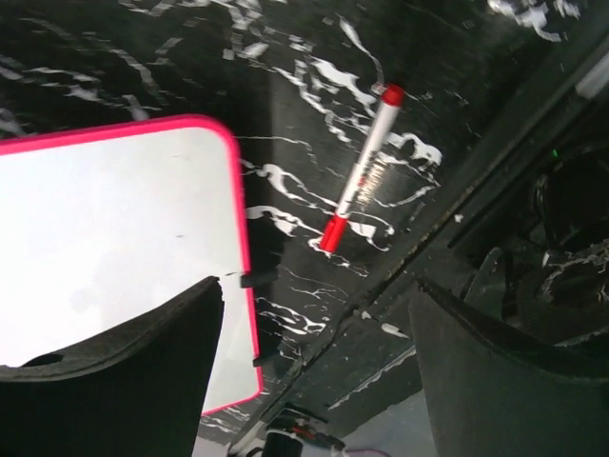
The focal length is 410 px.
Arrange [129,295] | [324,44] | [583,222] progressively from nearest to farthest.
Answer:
[583,222], [324,44], [129,295]

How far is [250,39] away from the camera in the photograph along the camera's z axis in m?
0.225

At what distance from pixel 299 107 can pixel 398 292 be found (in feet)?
0.612

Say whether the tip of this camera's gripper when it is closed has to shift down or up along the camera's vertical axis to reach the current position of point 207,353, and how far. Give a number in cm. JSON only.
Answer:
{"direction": "down", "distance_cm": 2.0}

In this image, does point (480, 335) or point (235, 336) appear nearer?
point (480, 335)

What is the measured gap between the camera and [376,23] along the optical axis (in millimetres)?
202

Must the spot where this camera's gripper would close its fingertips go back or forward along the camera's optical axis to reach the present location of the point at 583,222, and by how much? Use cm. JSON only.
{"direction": "forward", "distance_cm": 3.2}

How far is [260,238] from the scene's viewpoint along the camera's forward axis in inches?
13.52

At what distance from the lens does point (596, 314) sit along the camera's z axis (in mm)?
133

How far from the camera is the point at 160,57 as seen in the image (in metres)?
0.248

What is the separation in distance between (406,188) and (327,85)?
86 millimetres

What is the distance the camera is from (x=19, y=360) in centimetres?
31.8

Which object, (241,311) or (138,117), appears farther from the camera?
(241,311)

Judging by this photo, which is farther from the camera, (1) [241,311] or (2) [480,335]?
(1) [241,311]

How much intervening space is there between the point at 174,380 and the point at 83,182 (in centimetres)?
16.6

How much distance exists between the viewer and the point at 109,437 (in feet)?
0.231

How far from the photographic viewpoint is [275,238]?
33.8 cm

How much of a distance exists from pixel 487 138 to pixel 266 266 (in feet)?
0.693

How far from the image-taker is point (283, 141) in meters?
0.268

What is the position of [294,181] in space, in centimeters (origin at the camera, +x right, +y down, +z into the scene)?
(-0.7, -3.3, 28.9)

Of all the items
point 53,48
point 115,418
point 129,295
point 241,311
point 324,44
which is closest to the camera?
point 115,418

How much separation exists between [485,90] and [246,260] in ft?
0.656

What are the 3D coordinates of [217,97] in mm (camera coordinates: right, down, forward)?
(-53, -81, 257)

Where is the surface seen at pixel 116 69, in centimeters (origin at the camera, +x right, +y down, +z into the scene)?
(-11.7, -9.9, 26.1)

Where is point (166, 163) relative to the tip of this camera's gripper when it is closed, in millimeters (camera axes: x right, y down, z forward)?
(-75, -56, 85)

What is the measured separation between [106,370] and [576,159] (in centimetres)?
22.5

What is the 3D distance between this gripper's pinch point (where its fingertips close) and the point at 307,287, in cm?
23.1
